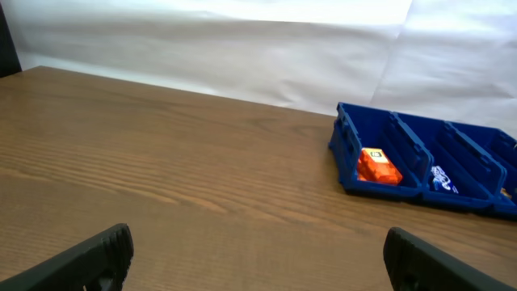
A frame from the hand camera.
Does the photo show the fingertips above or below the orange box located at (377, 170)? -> below
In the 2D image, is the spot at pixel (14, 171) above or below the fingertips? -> above
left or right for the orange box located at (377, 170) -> right
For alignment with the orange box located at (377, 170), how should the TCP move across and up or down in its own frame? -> right 16.1 cm and down 12.1 cm
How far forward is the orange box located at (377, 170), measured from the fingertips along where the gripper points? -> approx. 25.6 cm
